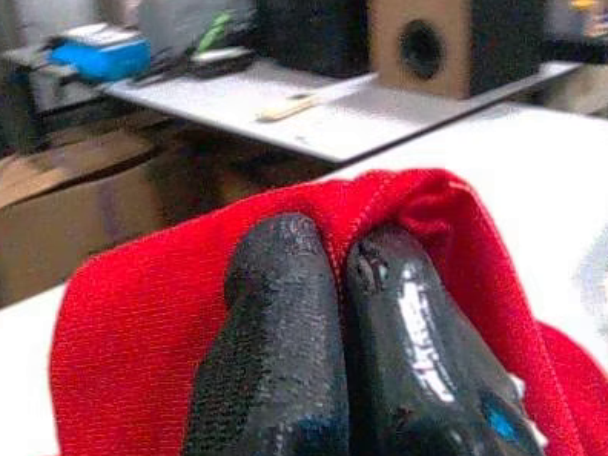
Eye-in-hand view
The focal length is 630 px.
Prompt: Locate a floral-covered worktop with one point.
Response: I can't answer that: there isn't a floral-covered worktop in the photo.

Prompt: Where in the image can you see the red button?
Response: I can't tell, because I don't see any red button.

Prompt: Need depth of the red garment near column 128, row 346 from the camera. Answer in cm. Use a full sentence.
Response: From the lens, the red garment near column 128, row 346 is about 11.4 centimetres away.

Prompt: Find the depth of the spot at pixel column 97, row 48. Answer in cm. Use a full sentence.
Response: The distance between the lens and the spot at pixel column 97, row 48 is 133.2 centimetres.

